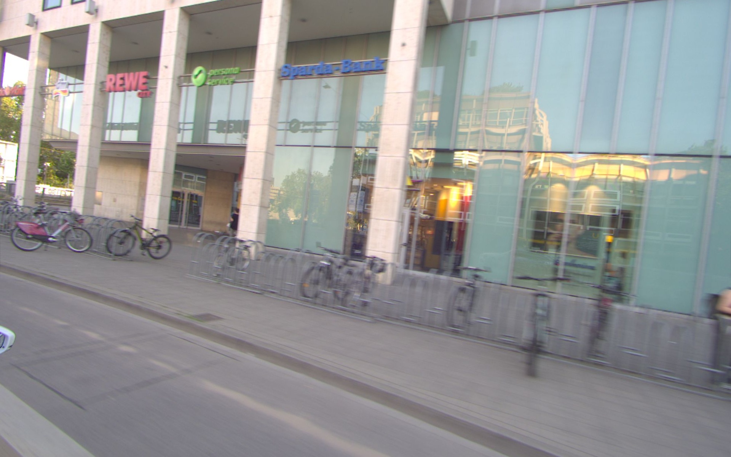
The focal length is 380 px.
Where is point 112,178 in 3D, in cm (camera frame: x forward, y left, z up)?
(2598, 1759, 403)

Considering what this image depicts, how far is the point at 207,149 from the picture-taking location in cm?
1908

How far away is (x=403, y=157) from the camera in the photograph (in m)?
11.0

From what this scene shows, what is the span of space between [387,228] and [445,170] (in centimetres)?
671

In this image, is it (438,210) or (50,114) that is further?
(50,114)

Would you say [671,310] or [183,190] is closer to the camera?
[671,310]

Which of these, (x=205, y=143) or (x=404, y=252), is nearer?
(x=404, y=252)

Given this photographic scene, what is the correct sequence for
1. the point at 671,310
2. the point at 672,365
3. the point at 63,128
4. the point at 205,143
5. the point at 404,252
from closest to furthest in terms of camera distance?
the point at 672,365 < the point at 671,310 < the point at 404,252 < the point at 205,143 < the point at 63,128

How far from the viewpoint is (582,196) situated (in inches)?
1880

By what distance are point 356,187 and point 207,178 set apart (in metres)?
36.4

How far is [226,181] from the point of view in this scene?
87.1ft

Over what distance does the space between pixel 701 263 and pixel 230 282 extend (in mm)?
12763

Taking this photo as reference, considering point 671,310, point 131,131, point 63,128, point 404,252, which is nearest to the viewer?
point 671,310

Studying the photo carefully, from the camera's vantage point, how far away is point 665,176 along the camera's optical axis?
11.1m

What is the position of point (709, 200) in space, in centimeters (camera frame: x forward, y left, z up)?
(1063, -969, 103)

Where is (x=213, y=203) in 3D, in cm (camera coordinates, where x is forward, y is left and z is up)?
(2640, 1082, 240)

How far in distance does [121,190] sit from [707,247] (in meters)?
30.6

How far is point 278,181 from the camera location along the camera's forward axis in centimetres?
1682

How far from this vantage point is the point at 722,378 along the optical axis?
532 centimetres

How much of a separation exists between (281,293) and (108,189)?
80.9 feet

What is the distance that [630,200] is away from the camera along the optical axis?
148 ft

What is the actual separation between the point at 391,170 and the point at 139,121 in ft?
55.8

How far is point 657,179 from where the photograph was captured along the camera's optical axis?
11.2m
